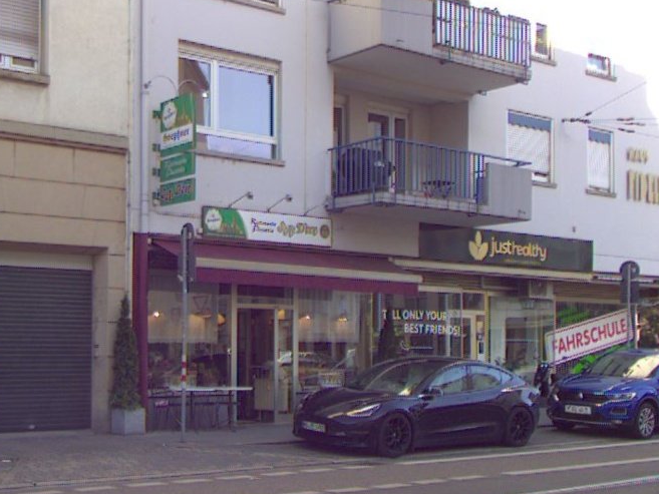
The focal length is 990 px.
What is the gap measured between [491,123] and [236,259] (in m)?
8.55

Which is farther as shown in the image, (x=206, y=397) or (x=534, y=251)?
(x=534, y=251)

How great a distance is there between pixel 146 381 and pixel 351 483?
715 centimetres

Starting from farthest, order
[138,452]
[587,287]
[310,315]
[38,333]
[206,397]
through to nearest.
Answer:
[587,287] → [310,315] → [206,397] → [38,333] → [138,452]

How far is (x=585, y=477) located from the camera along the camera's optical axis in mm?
11214

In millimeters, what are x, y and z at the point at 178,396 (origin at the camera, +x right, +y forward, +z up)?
(-2317, 14910, -2201)

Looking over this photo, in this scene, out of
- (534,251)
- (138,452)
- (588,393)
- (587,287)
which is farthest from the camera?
(587,287)

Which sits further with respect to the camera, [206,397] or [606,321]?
[606,321]

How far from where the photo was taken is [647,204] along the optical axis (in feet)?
88.9

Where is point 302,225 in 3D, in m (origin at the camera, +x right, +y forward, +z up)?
(-0.56, 18.99, 0.39)

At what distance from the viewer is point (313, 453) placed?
45.6ft

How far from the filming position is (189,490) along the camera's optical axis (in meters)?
9.79

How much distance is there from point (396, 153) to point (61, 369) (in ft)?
24.0

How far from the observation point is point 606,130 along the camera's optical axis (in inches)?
1029

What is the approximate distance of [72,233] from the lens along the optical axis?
15694 millimetres

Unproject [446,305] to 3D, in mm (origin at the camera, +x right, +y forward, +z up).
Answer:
(2586, 23178, -1292)

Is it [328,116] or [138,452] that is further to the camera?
[328,116]

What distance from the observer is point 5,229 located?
14.9 meters

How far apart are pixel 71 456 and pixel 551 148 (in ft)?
50.7

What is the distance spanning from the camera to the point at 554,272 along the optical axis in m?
24.7

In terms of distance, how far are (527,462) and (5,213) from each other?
838 centimetres

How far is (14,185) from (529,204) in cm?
1289

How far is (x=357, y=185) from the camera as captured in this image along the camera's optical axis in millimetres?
20449
